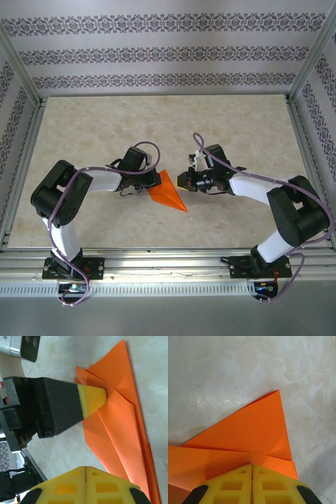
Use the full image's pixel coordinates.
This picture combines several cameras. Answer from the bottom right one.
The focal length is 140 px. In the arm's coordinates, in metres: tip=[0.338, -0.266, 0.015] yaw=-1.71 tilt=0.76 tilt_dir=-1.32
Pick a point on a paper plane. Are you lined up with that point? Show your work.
Paper plane: pixel (246, 437)
Going straight down, the gripper lands at: (250, 470)
Error right in the image: about -0.006 m
Error up in the image: about 0.025 m
Image right, in the arm's axes = (cos(yaw), sin(yaw)) = (cos(-1.71), sin(-1.71)) = (-0.139, -0.990)
Image up, in the arm's axes = (-sin(yaw), cos(yaw)) = (0.990, -0.139)
Move = error right * image right + error up * image up = -0.006 * (-0.139, -0.990) + 0.025 * (0.990, -0.139) = (0.026, 0.002) m
Goal = tip + move = (0.338, -0.266) + (0.026, 0.002) = (0.364, -0.264) m
Length of the move = sqrt(0.026^2 + 0.002^2) = 0.026 m
Lined up (within 0.02 m)? 0.026 >= 0.02, so no
